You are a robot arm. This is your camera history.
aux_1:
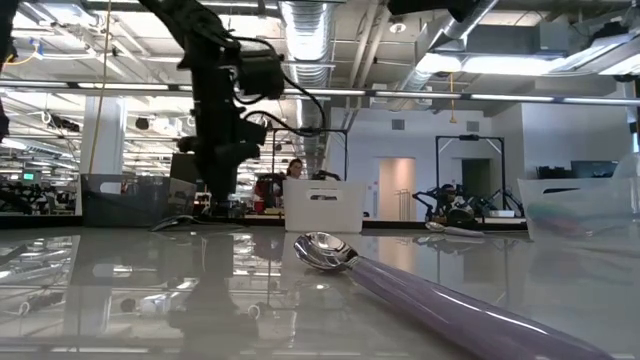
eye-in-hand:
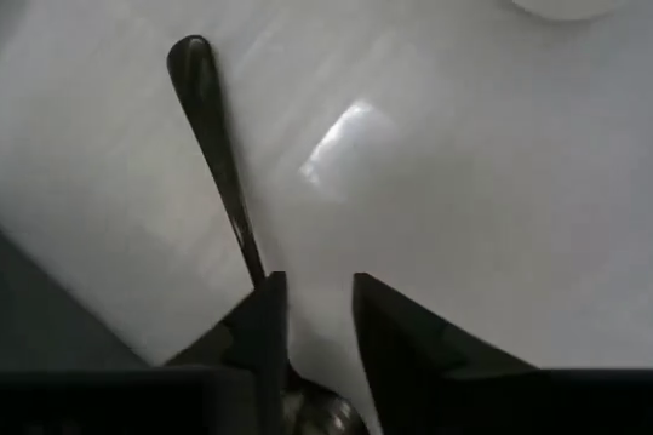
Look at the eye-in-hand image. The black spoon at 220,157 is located 3.0 in from the end effector's fingertips.
